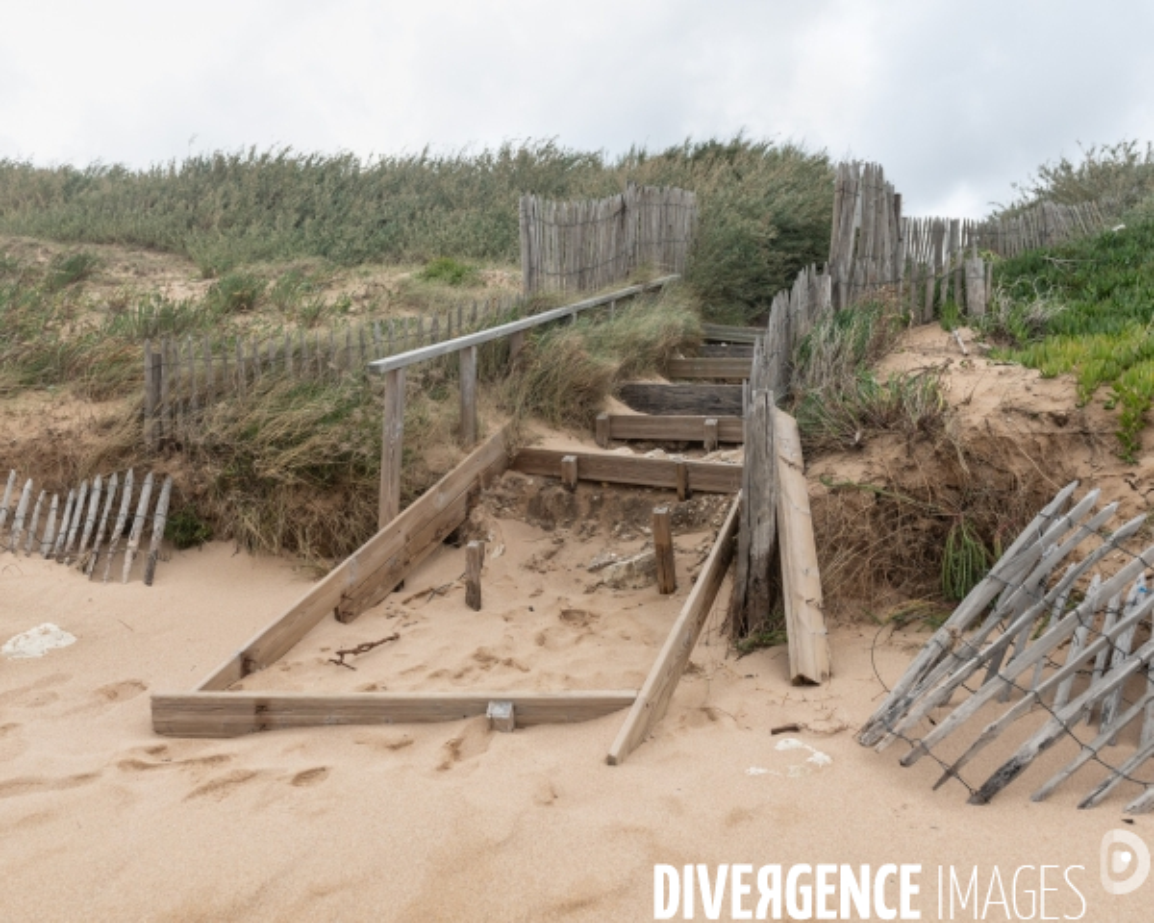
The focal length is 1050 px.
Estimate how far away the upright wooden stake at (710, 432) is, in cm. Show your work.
Opposite edges: (711, 417), (710, 452)
Real size ≈ 25.5 cm
Apparent size = √((711 - 710)² + (452 - 417)²) = 35 px
Distance = focal length × real size / apparent size = 1050 × 25.5 / 35 = 765.0 cm
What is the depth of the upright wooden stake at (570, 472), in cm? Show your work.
Opposite edges: (569, 454), (569, 490)
Real size ≈ 23.5 cm
Apparent size = 490 - 454 = 36 px
Distance = focal length × real size / apparent size = 1050 × 23.5 / 36 = 685.4 cm
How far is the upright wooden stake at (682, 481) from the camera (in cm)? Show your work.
Opposite edges: (680, 461), (683, 501)
Real size ≈ 24.7 cm
Apparent size = √((683 - 680)² + (501 - 461)²) = 40 px
Distance = focal length × real size / apparent size = 1050 × 24.7 / 40 = 648.4 cm
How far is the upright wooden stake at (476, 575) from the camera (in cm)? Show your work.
Opposite edges: (476, 539), (471, 610)
Real size ≈ 38.5 cm
Apparent size = √((476 - 471)² + (610 - 539)²) = 71 px
Distance = focal length × real size / apparent size = 1050 × 38.5 / 71 = 569.4 cm
